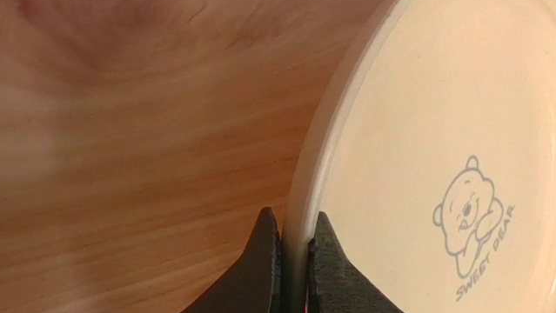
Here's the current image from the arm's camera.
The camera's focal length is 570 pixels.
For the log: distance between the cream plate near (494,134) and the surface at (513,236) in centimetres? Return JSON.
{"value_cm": 4.1}

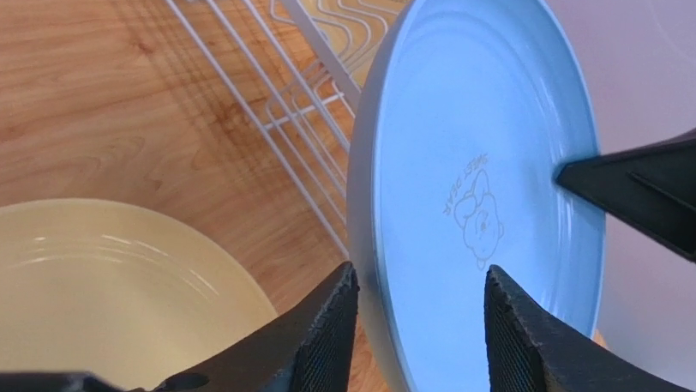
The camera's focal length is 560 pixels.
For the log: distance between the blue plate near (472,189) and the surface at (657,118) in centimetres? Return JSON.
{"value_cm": 50.3}

